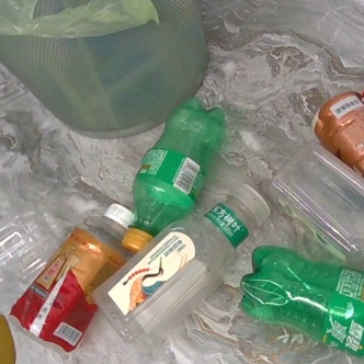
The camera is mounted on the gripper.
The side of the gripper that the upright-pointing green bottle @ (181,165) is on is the left.
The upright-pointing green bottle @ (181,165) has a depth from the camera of 39.3 cm.
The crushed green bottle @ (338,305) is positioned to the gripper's right.
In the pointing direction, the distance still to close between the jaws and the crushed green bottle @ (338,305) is 16.2 cm.
